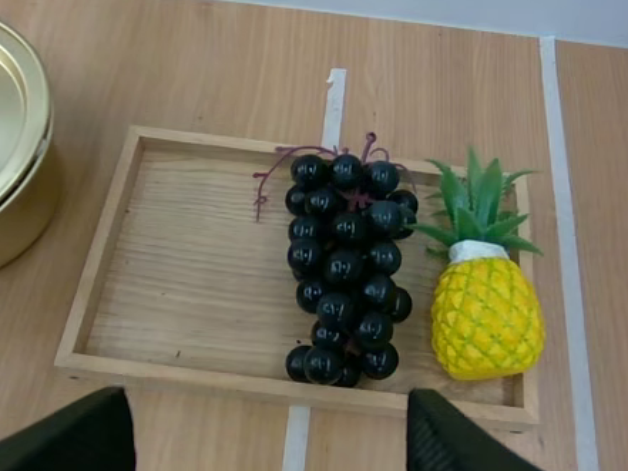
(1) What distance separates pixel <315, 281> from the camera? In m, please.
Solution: 0.295 meters.
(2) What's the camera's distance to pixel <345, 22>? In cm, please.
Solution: 44.6 centimeters.
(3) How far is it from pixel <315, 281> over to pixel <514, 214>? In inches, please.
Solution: 5.2 inches.
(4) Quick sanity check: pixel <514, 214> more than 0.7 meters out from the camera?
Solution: No.
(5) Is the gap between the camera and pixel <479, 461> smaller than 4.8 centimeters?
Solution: No.
